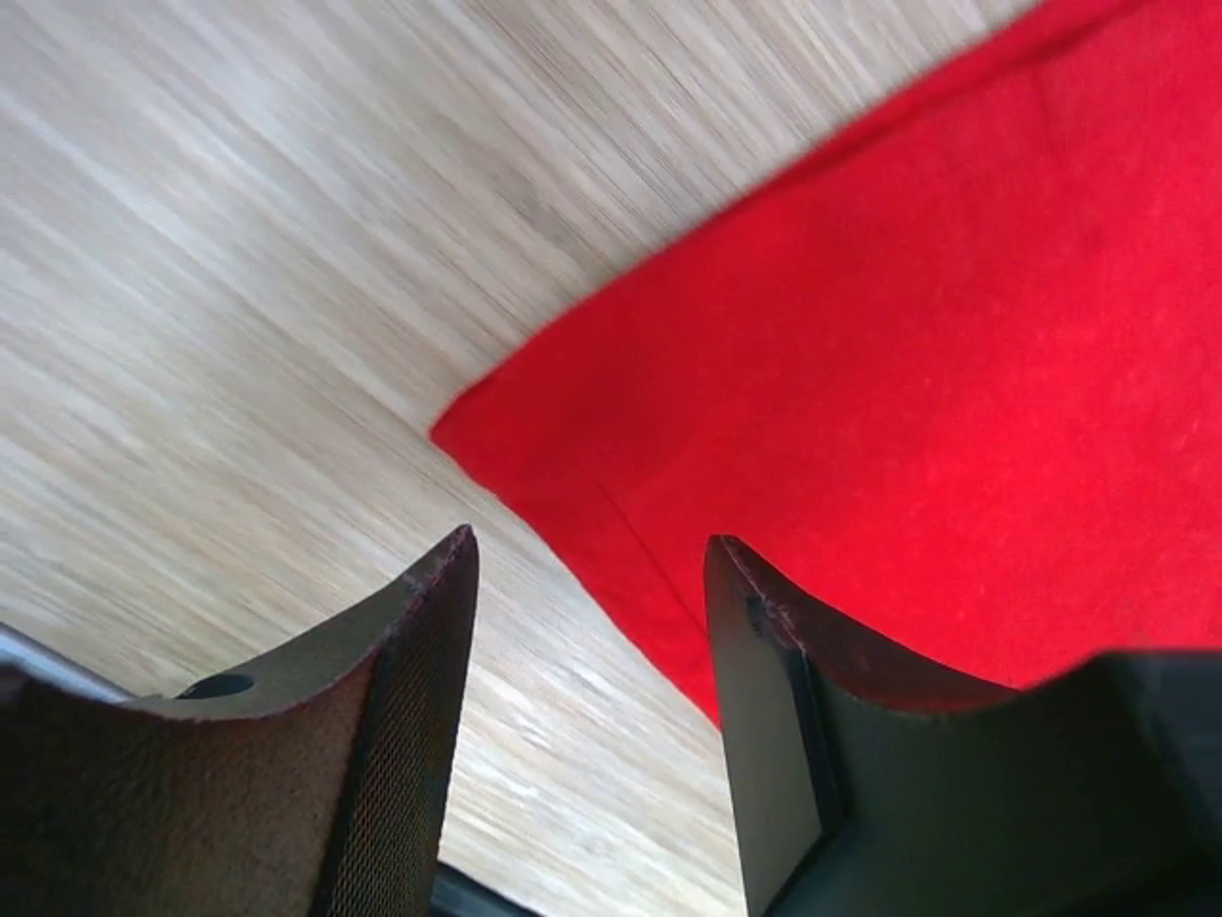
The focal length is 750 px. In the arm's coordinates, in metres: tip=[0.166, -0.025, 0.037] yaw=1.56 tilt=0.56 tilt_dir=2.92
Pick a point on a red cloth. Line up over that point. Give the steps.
Red cloth: pixel (923, 371)
Going straight down, the gripper lands at: (580, 499)
Offset right in the picture: about 0.081 m
Offset up in the picture: about 0.029 m
Picture right, in the arm's axes = (cos(yaw), sin(yaw)) = (cos(1.56), sin(1.56)) = (0.011, 1.000)
Picture up, in the arm's axes = (-sin(yaw), cos(yaw)) = (-1.000, 0.011)
Move = offset right * picture right + offset up * picture up = 0.081 * (0.011, 1.000) + 0.029 * (-1.000, 0.011) = (-0.028, 0.081) m
Target = tip + move = (0.166, -0.025) + (-0.028, 0.081) = (0.138, 0.056) m
Length of the move = sqrt((-0.028)^2 + 0.081^2) = 0.086 m
Lined up already (within 0.02 m)? 0.086 >= 0.02, so no
